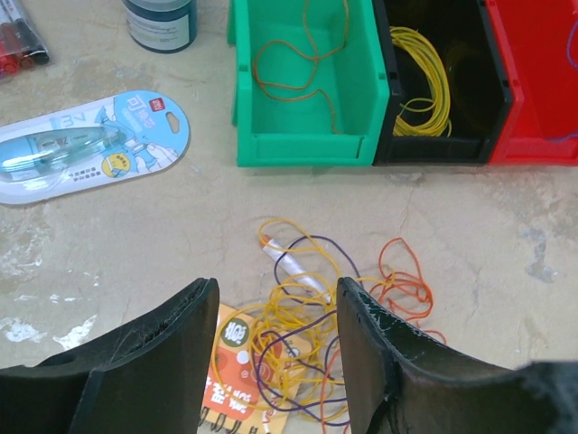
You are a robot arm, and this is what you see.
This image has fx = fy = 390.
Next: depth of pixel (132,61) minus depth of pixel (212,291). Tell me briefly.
Around 22.5 cm deeper.
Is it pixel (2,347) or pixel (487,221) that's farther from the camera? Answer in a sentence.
It's pixel (487,221).
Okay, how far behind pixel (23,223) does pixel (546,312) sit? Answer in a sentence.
Depth difference is 7.2 cm.
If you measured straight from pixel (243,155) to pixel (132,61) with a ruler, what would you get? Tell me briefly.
Roughly 14.9 cm.
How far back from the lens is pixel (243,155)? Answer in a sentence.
The depth is 31.5 cm.
